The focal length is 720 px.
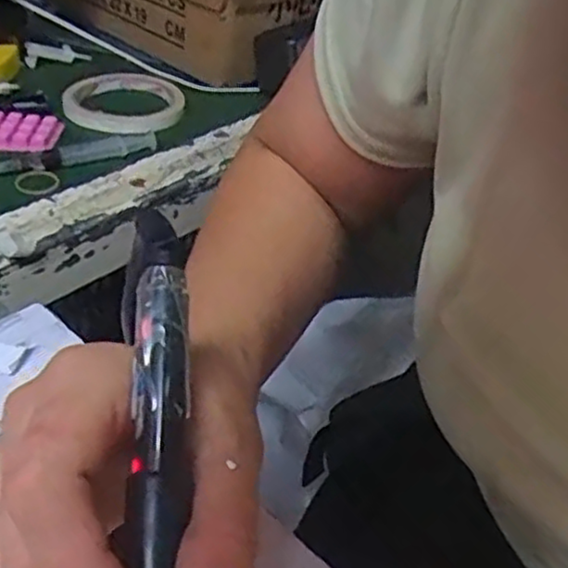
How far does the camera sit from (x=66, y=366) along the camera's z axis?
0.197 metres

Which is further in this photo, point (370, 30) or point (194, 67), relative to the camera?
point (194, 67)

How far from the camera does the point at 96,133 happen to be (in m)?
0.554

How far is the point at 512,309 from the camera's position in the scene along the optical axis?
268 mm

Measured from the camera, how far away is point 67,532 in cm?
16.3

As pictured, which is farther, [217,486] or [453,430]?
[453,430]

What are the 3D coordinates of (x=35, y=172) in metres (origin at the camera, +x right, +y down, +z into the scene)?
(-0.177, -0.079, 0.509)

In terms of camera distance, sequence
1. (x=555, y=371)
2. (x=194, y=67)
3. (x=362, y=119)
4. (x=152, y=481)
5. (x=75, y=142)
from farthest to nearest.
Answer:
1. (x=194, y=67)
2. (x=75, y=142)
3. (x=362, y=119)
4. (x=555, y=371)
5. (x=152, y=481)

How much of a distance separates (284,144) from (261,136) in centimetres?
1.9

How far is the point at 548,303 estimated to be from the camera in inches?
10.15

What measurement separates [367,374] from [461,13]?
20.24 inches

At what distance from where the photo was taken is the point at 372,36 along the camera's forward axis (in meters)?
0.302

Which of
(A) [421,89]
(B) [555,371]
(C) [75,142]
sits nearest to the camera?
(B) [555,371]

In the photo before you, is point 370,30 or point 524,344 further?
point 370,30

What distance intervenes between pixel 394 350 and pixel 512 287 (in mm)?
494

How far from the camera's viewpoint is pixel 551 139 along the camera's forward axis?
0.238 m

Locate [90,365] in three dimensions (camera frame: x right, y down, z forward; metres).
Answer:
(-0.054, 0.023, 0.199)

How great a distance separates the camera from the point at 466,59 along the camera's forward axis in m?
0.270

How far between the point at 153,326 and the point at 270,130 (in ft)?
0.795

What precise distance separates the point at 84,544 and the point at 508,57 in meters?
0.210

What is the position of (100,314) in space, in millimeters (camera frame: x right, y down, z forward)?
(-126, 21, 490)

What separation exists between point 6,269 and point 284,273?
181 mm

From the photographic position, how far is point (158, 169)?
0.514m
